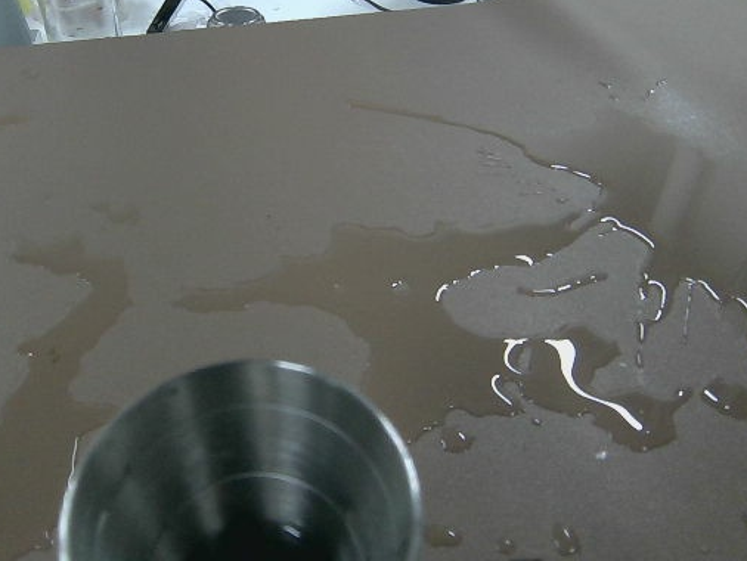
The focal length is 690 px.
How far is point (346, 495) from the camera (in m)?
0.110
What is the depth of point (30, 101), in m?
0.428
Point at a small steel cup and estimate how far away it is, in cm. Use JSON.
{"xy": [245, 458], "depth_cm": 11.7}
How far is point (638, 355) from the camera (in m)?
0.255
